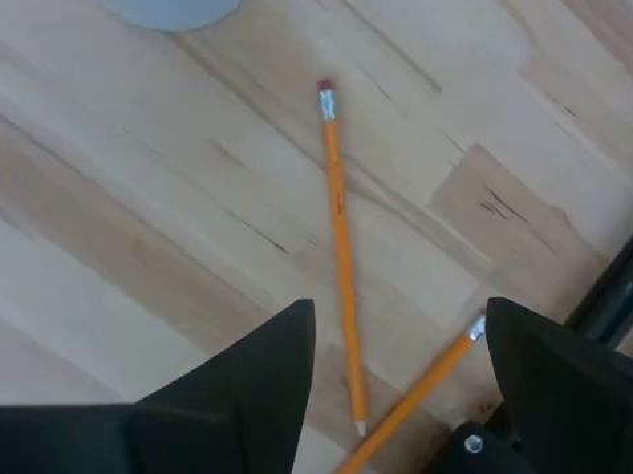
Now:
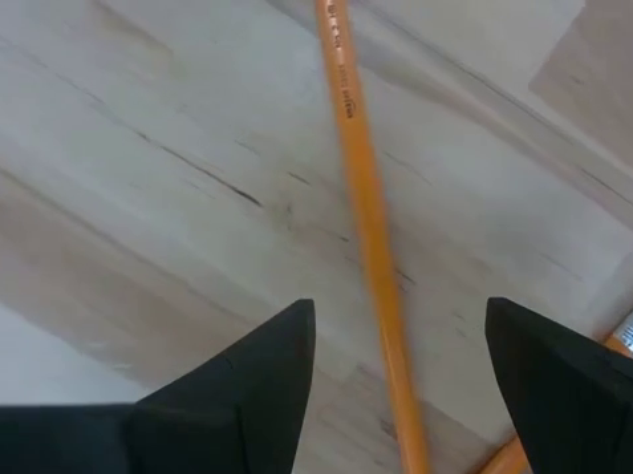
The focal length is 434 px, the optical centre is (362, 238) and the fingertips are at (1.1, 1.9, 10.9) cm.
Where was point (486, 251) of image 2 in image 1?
[403, 285]
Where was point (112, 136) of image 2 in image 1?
[213, 211]
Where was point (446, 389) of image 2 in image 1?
[378, 361]
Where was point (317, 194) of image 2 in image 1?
[319, 251]
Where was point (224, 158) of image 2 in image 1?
[273, 228]
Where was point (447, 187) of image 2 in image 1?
[385, 252]
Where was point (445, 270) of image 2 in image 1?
[381, 294]
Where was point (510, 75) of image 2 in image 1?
[418, 198]
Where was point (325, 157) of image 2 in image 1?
[325, 232]
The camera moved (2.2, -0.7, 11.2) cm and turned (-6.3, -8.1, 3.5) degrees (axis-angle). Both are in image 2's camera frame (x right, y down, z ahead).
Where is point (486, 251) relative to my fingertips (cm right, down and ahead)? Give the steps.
Same point in image 1: (403, 285)
Lens distortion: small
Without the rotation = (403, 285) rotated by (6.3, 8.1, -3.5) degrees = (467, 233)
Shift in x = 467 − 486 = -19 px
Pixels from centre = 467 − 362 = 105 px
Depth = (focal length × move right − pixels from centre × move ahead) ÷ shift = (434 × 2.2 − 105 × 11.2) ÷ (-19) = (954.8 − 1176) ÷ (-19) = -221.2 ÷ (-19) = 11.6 cm
Right of the camera = (x − centre x) × depth ÷ focal length = (486 − 362) × 11.6 ÷ 434 = 3.3 cm
Down from the camera = (y − centre y) × depth ÷ focal length = (251 − 238) × 11.6 ÷ 434 = 0.3 cm
Offset = (right, down, depth) − fingertips = (3.3, 0.3, 11.6) − (1.1, 1.9, 10.9) = (2.2, -1.6, 0.7) cm
Between the fingers? maybe
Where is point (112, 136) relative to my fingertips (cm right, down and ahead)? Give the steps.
Same point in image 1: (213, 211)
Lens distortion: small
Without the rotation = (213, 211) rotated by (6.3, 8.1, -3.5) degrees = (275, 172)
Shift in x = 275 − 112 = 163 px
Pixels from centre = 275 − 362 = -87 px
Depth = (focal length × move right − pixels from centre × move ahead) ÷ shift = (434 × 2.2 − (-87) × 11.2) ÷ 163 = (954.8 − (-974.4)) ÷ 163 = 1929.2 ÷ 163 = 11.8 cm
Right of the camera = (x − centre x) × depth ÷ focal length = (112 − 362) × 11.8 ÷ 434 = -6.8 cm
Down from the camera = (y − centre y) × depth ÷ focal length = (136 − 238) × 11.8 ÷ 434 = -2.8 cm
Offset = (right, down, depth) − fingertips = (-6.8, -2.8, 11.8) − (1.1, 1.9, 10.9) = (-7.9, -4.7, 0.9) cm
Between the fingers? no
